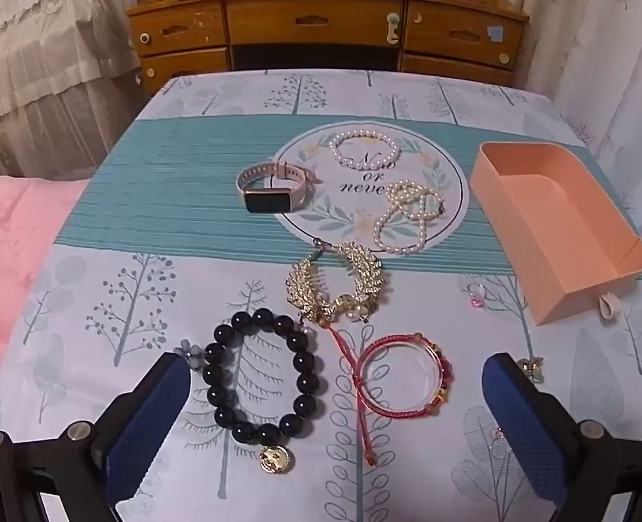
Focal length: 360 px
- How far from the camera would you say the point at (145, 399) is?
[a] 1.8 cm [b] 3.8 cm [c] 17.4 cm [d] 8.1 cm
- [d] 8.1 cm
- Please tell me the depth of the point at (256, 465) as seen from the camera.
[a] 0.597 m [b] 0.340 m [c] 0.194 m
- [c] 0.194 m
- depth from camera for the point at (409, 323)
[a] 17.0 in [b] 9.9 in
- [b] 9.9 in
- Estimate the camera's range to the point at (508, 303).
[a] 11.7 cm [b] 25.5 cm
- [b] 25.5 cm
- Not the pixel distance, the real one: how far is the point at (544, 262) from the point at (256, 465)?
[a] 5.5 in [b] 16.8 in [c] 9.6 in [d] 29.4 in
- [c] 9.6 in
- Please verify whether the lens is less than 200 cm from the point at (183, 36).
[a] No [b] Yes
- [b] Yes
